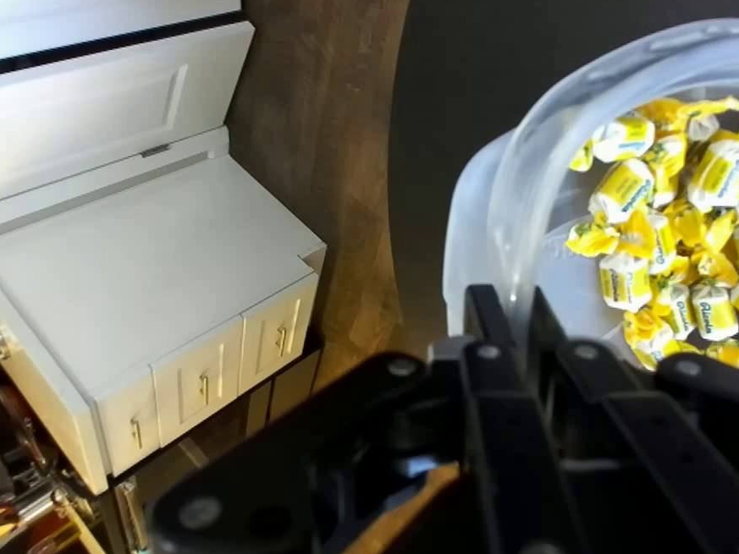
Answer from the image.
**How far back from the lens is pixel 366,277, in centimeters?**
191.0

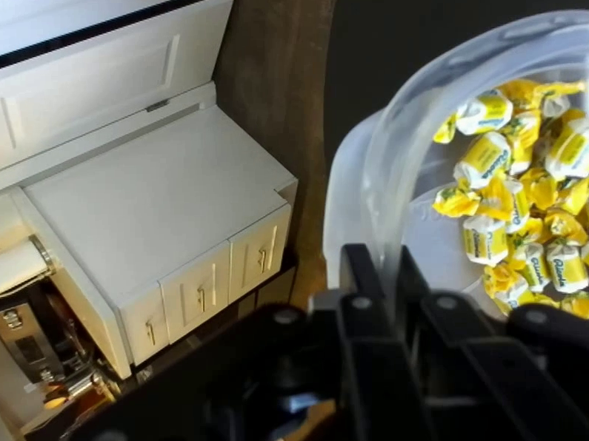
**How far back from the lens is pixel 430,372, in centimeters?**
12.6

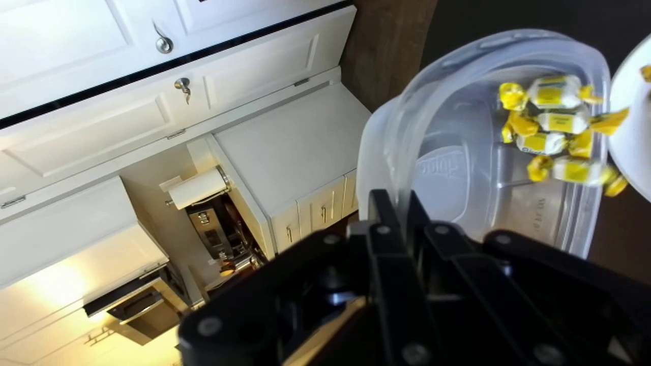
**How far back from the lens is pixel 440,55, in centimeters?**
50.6

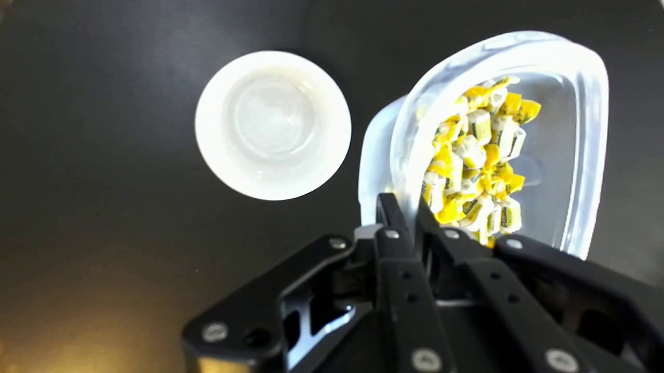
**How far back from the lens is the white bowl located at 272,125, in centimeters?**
47.2

